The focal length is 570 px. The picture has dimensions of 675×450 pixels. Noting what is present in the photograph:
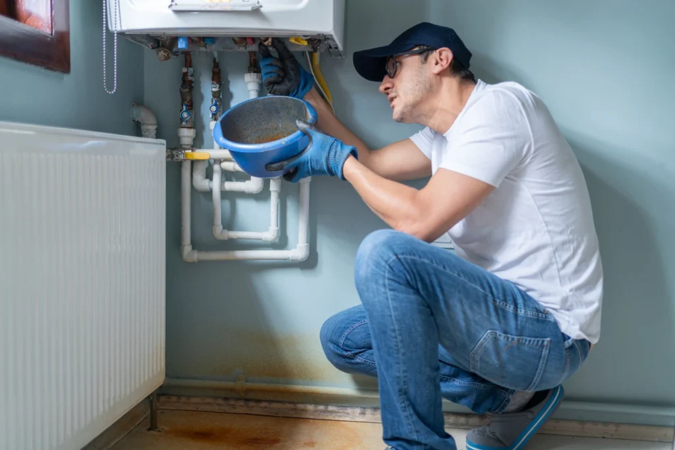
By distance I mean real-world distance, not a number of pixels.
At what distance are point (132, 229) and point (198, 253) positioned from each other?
353 millimetres

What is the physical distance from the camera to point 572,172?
49.7 inches

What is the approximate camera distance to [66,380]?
1095mm

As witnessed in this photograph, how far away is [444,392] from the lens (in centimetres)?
143

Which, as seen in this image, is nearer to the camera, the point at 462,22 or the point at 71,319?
the point at 71,319

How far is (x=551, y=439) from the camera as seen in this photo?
1.59 m

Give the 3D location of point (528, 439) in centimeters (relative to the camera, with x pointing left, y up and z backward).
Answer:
(-49, -55, -146)

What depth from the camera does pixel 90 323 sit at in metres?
1.16

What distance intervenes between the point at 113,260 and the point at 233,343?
1.95 feet

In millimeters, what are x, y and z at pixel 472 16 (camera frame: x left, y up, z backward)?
(-368, 568, -1552)

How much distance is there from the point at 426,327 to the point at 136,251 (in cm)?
70

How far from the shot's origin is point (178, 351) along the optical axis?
1.75 m

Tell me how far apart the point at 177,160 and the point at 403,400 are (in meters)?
0.94

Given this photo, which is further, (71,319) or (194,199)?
(194,199)

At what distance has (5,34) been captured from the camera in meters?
1.09

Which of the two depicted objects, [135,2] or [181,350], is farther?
[181,350]

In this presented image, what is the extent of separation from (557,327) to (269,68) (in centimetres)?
95

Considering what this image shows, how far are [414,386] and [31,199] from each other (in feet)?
2.57

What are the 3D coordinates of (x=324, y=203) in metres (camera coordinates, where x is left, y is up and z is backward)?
(0.04, 0.06, -1.66)

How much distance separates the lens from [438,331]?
3.87ft

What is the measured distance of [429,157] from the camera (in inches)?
60.0
